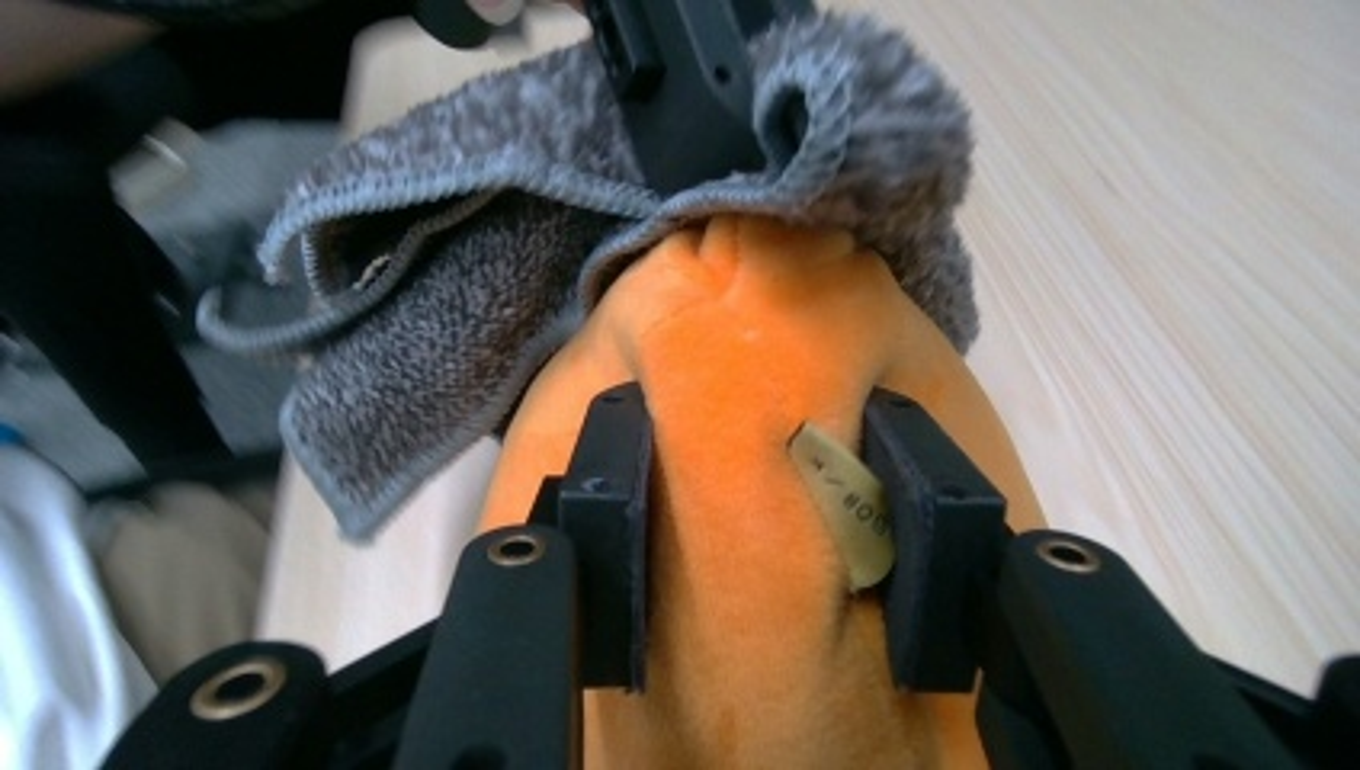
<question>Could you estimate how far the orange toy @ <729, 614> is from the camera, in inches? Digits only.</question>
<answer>3.0</answer>
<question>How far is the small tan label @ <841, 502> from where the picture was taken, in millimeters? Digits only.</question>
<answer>80</answer>
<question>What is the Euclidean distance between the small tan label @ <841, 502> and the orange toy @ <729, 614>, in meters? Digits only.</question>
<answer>0.018</answer>
